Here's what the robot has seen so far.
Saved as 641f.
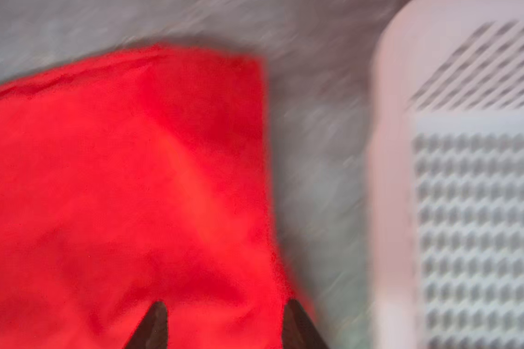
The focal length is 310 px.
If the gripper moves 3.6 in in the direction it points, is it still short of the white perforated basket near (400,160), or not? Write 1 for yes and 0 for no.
0
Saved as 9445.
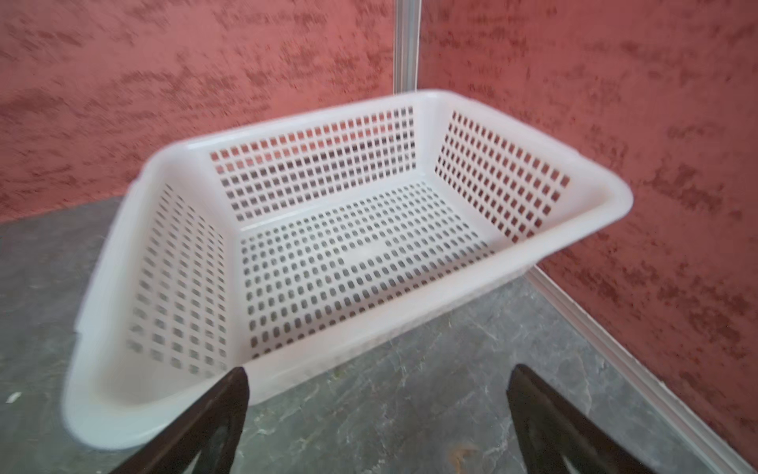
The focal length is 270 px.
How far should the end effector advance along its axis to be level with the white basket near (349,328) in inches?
~1.4 in
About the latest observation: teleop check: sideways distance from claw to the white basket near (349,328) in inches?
0.4 in left
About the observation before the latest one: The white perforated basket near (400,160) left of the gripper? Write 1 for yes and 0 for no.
0
